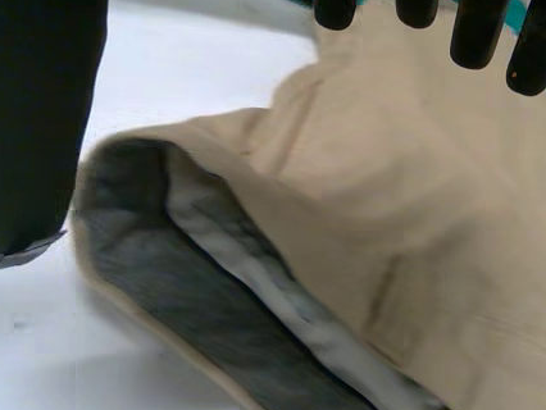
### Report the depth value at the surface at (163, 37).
39.4 cm

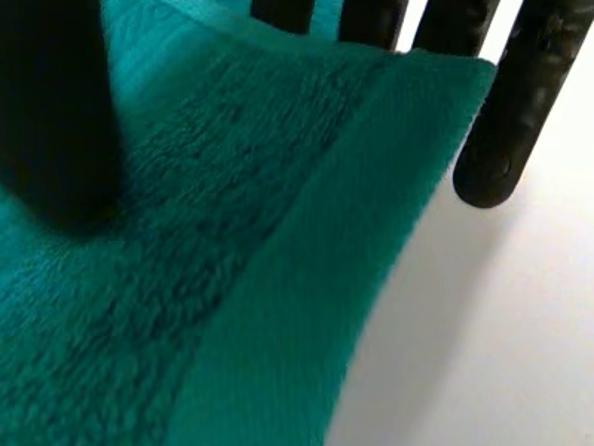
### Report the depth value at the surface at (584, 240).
18.0 cm

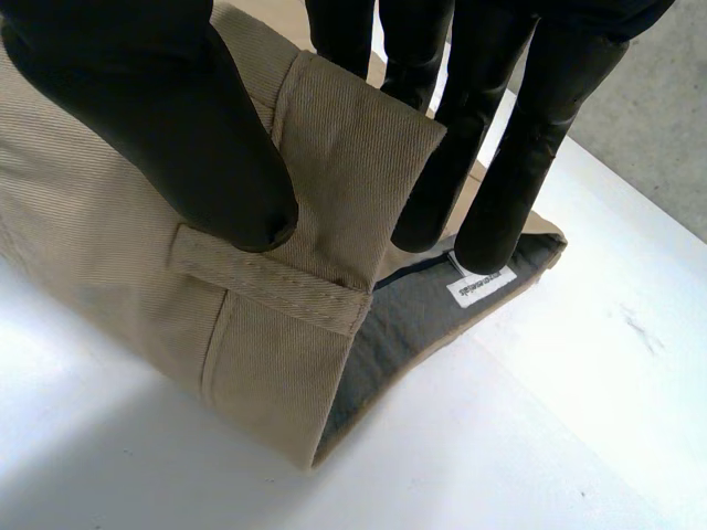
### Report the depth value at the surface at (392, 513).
16.6 cm

